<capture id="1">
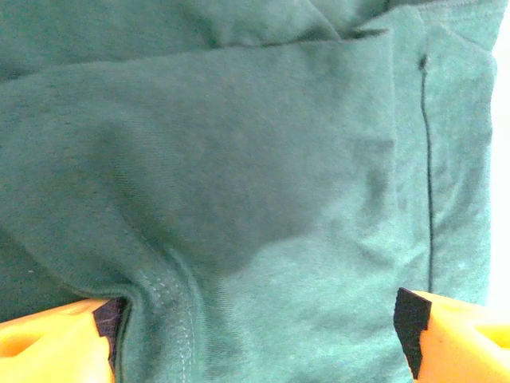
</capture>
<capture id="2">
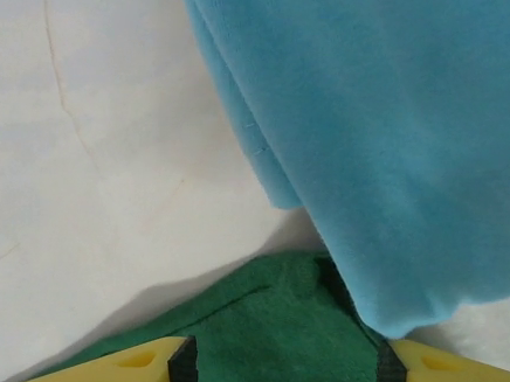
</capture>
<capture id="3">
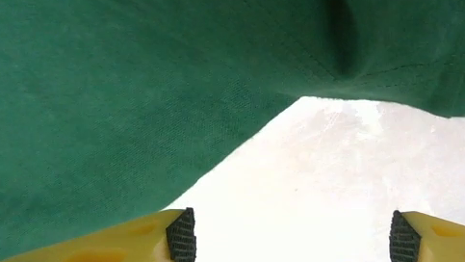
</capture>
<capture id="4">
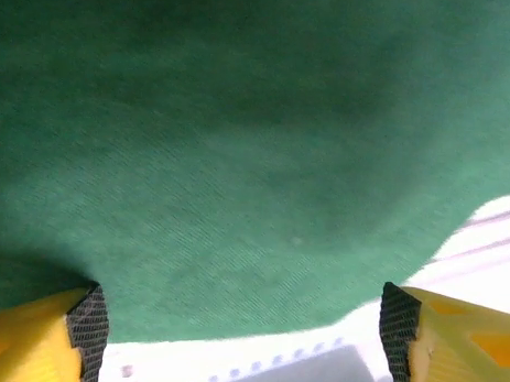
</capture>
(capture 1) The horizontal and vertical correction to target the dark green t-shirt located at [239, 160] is 1 centimeter left and 3 centimeters up.
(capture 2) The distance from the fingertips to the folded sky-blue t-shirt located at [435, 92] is 6 centimeters.
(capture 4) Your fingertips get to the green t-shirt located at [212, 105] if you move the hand 1 centimeter left, 4 centimeters up and 0 centimeters forward.
